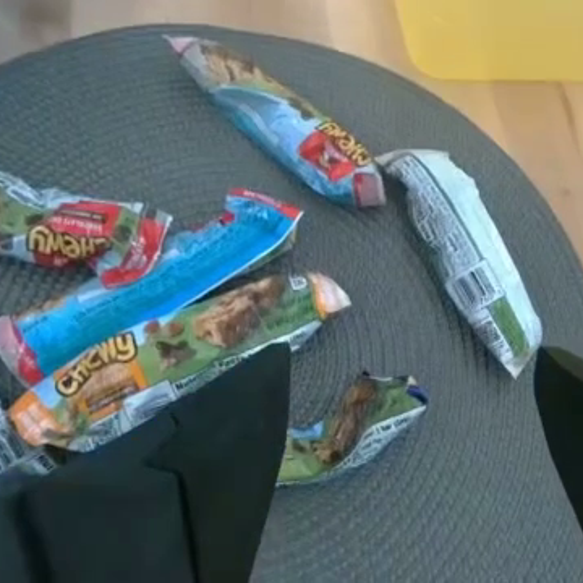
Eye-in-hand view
Question: How far apart are the jaw tips and the Granola Bars at (x=162, y=350)? Tell me briefly.
Answer: 129mm, roughly.

